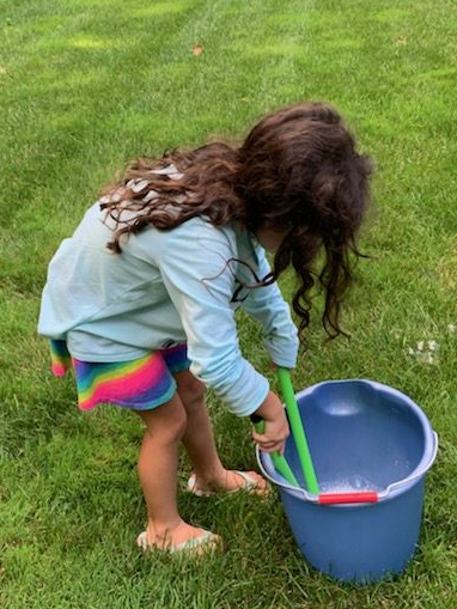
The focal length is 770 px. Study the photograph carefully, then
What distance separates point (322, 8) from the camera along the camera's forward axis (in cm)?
615

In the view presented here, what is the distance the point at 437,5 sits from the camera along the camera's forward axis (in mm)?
5934

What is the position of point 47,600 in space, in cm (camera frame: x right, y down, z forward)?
(-39, 63, 162)

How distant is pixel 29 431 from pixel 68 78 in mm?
3263

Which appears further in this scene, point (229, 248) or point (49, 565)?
point (49, 565)

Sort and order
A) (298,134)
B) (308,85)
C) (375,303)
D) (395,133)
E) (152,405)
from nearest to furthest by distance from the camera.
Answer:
(298,134) → (152,405) → (375,303) → (395,133) → (308,85)

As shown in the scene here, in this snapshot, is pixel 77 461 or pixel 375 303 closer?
pixel 77 461

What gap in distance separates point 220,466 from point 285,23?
461cm

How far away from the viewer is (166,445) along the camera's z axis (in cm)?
165

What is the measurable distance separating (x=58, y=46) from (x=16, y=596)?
4.67 meters

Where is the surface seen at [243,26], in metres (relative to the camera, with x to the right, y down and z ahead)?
(0.11, -2.01, 5.76)

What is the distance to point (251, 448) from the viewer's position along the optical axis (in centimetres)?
202

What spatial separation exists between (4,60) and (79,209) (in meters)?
2.61

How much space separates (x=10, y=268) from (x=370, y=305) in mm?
1330

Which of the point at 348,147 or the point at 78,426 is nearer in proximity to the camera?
the point at 348,147

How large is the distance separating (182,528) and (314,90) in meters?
3.08

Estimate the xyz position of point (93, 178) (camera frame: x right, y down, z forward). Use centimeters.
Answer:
(-60, -55, 349)

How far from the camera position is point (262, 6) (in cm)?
639

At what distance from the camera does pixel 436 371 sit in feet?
7.15

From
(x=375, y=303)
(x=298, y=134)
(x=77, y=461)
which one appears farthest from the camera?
(x=375, y=303)

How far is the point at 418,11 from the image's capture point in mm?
5793

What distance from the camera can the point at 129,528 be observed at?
1.80m

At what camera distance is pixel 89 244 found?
1.51m
